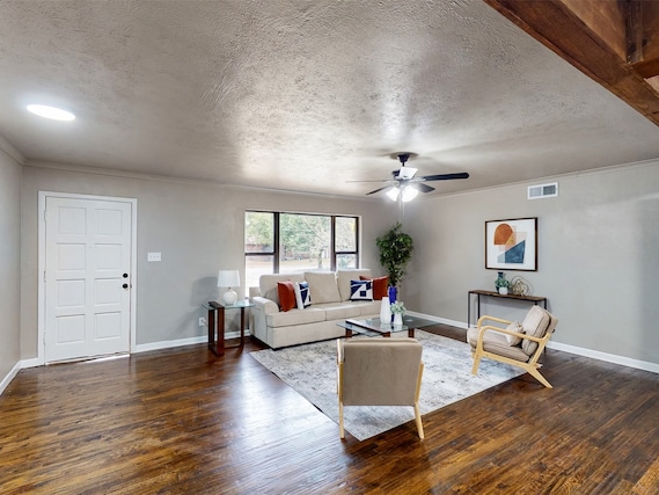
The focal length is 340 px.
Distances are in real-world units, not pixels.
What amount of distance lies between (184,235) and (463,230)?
15.1ft

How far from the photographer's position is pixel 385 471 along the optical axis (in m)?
2.22

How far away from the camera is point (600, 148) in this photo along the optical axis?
3.57 meters

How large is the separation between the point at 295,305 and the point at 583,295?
3.89 m

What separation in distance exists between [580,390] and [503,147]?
8.38 feet

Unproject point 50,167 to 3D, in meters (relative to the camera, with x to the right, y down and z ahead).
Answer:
(-3.36, -0.96, 4.00)

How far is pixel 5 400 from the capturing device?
3.05 m

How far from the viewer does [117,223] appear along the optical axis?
4.43m

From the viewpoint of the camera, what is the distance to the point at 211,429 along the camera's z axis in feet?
8.72

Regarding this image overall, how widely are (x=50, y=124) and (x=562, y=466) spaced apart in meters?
4.57

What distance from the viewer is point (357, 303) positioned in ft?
19.0

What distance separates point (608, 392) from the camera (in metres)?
3.50

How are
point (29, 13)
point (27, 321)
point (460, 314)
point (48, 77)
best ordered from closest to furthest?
1. point (29, 13)
2. point (48, 77)
3. point (27, 321)
4. point (460, 314)

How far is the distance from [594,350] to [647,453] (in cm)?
241

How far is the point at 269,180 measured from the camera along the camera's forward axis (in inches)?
196

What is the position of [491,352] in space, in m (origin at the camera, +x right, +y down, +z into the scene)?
(1.82, 1.19, 3.95)

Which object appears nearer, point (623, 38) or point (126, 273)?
point (623, 38)

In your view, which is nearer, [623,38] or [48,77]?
[623,38]

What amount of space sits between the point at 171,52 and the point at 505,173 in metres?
4.27

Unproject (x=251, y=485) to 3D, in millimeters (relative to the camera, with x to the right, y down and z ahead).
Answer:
(-470, 1428, 2046)

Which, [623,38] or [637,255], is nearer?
[623,38]

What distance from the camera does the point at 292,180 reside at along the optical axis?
500 centimetres

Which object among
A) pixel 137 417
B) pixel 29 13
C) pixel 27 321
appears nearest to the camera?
pixel 29 13
